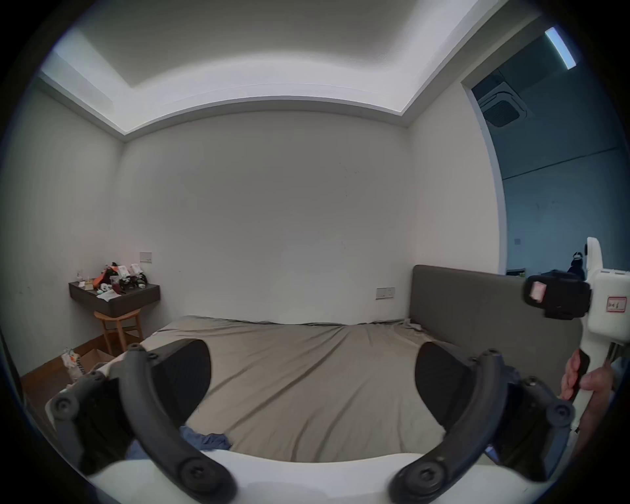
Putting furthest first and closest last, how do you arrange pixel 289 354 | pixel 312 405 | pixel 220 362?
1. pixel 289 354
2. pixel 220 362
3. pixel 312 405

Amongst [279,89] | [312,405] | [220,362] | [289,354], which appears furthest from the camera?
[279,89]

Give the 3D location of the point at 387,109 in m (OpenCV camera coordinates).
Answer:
(0.660, -1.324, 1.300)

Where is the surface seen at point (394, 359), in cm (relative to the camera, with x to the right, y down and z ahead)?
(44.7, 60.5, 88.4)

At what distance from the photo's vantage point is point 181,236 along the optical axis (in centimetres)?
130.5

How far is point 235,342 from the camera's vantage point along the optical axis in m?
1.018

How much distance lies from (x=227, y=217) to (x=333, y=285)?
98.9 centimetres

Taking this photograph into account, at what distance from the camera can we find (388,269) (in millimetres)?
1476

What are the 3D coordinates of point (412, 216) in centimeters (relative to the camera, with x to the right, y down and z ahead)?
(86.1, -32.1, 148.3)

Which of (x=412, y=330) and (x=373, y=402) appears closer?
(x=373, y=402)

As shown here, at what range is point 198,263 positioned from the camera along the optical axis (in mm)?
1328

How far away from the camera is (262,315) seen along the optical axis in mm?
1393

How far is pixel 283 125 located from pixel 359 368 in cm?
186.7

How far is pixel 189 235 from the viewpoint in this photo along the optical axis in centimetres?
131.4

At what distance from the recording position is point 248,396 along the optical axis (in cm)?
57.4

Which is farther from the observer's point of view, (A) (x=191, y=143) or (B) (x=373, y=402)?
(A) (x=191, y=143)

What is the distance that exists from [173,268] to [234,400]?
126.5 centimetres

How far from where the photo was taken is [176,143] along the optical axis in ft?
4.134

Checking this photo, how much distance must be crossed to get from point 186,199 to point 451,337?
2.237 meters

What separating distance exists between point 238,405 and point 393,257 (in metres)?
1.452

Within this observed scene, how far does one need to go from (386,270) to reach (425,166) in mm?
962

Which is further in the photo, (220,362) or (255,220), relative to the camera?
(255,220)

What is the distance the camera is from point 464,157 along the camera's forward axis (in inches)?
33.62
